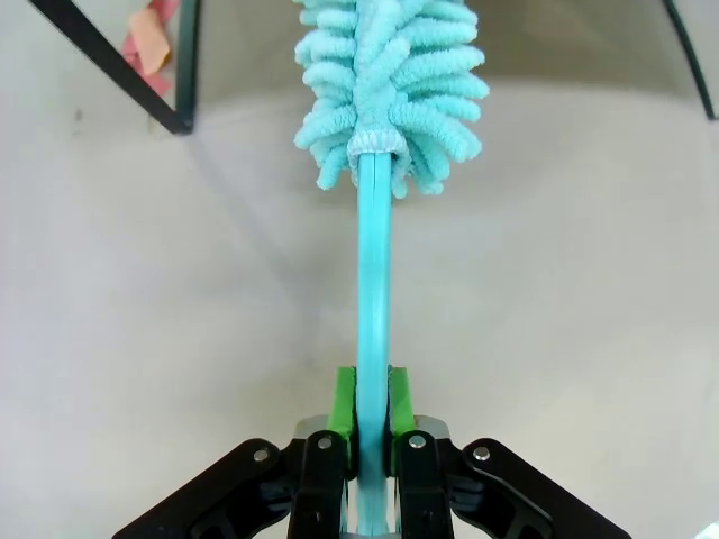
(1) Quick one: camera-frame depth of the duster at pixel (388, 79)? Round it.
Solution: From the viewpoint of this photo, the duster at pixel (388, 79) is 0.11 m away.
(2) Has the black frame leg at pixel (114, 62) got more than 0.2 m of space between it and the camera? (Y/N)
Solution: N
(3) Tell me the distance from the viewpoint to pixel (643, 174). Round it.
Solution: Pixel (643, 174) appears at a camera distance of 0.23 m.
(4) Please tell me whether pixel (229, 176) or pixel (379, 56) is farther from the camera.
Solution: In terms of distance to the camera, between pixel (229, 176) and pixel (379, 56) the larger belongs to pixel (229, 176).
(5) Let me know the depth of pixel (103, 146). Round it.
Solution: Pixel (103, 146) lies at roughly 0.21 m from the camera.
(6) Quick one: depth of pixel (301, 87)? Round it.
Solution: The range from the camera to pixel (301, 87) is 0.22 m.
